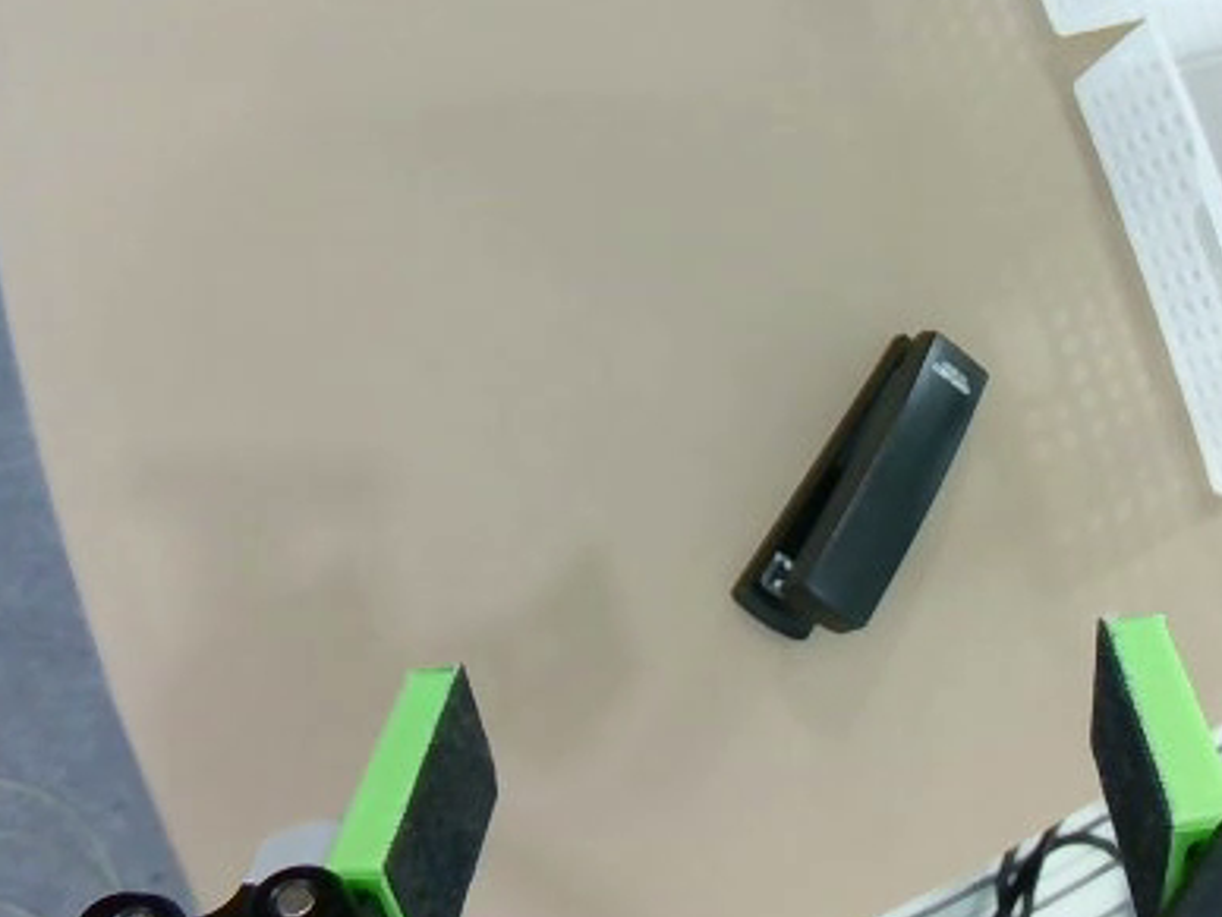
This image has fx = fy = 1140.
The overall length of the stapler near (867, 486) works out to 121 mm.
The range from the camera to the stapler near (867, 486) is 377 mm.
